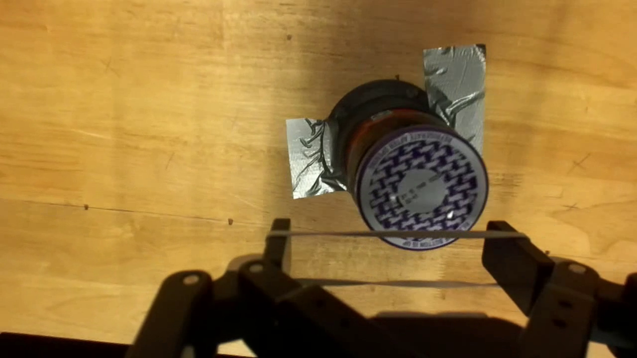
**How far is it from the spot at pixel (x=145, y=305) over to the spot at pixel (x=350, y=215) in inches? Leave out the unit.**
8.8

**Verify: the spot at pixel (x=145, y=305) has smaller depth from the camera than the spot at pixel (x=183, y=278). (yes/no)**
no

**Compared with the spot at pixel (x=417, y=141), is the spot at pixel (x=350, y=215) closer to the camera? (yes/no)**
no

